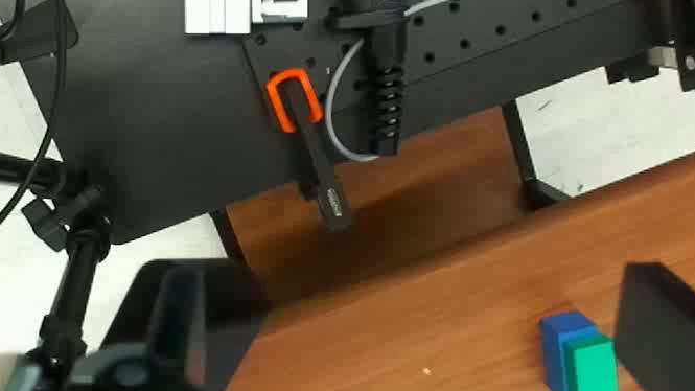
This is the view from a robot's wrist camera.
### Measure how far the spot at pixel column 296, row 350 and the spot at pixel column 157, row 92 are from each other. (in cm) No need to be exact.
21

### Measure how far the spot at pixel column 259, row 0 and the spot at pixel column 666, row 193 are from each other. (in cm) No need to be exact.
33

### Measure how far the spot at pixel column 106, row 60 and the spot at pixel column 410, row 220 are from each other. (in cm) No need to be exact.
84

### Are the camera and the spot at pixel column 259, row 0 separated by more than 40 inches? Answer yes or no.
no

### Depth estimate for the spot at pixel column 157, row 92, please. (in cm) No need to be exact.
51

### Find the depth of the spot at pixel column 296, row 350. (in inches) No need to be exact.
22

